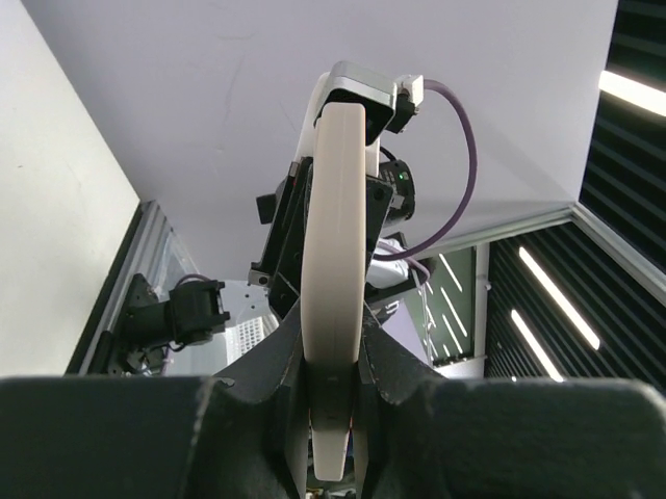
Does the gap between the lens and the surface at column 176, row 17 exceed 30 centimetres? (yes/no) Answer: Yes
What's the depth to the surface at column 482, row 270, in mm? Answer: Around 4199 millimetres
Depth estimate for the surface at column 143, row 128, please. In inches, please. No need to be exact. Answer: Around 28 inches
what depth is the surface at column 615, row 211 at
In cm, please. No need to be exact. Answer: Around 237 centimetres
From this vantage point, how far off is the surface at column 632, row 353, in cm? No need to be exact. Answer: Around 257 centimetres
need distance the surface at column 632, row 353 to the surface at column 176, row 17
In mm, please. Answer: Around 3056 millimetres
